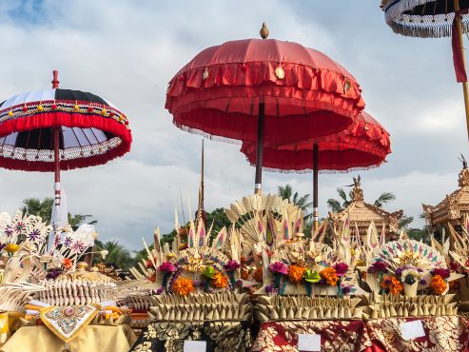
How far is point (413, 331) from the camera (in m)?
2.998
